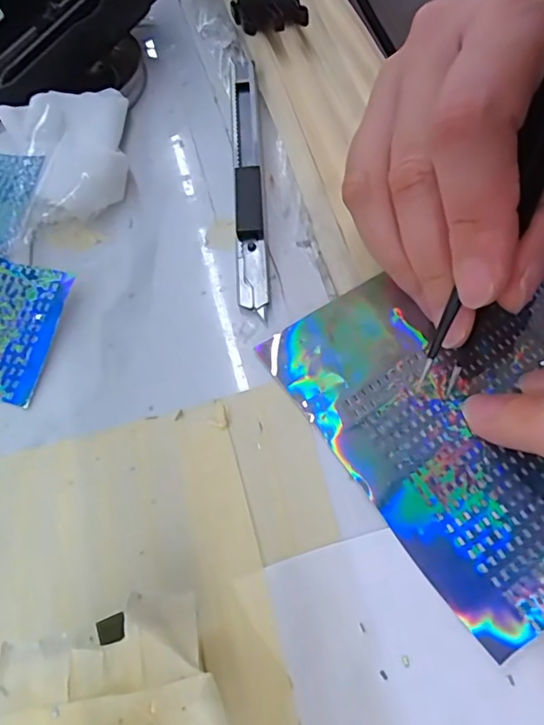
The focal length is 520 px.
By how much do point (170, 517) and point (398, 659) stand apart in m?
0.068

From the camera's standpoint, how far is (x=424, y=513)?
14.1 cm

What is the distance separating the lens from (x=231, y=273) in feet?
0.602

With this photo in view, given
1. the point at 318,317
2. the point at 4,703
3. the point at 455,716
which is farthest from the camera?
the point at 318,317

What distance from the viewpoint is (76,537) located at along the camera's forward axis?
14.5 cm

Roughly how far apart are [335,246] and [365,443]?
0.241 feet

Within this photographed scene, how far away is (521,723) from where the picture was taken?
0.117 metres

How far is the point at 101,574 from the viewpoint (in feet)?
0.457

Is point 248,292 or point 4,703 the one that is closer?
point 4,703

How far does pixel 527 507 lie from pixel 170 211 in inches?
6.29

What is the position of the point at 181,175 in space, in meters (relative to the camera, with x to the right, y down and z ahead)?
(-0.037, -0.076, 0.212)

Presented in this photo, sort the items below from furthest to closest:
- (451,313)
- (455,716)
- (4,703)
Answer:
1. (451,313)
2. (455,716)
3. (4,703)

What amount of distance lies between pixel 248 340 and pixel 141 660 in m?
0.098

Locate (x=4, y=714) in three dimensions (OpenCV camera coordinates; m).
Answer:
(-0.050, 0.066, 0.097)

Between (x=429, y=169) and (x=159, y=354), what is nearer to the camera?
(x=429, y=169)

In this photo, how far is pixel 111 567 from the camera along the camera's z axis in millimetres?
140

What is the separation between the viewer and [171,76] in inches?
9.73

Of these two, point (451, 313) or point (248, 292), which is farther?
point (248, 292)

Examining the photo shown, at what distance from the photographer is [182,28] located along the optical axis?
266mm

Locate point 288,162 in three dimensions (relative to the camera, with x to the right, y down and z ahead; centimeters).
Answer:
(0.7, -7.9, 20.6)

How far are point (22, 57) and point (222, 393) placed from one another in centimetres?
19.4

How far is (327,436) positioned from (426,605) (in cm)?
5.0

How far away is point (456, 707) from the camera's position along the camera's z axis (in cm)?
12.0
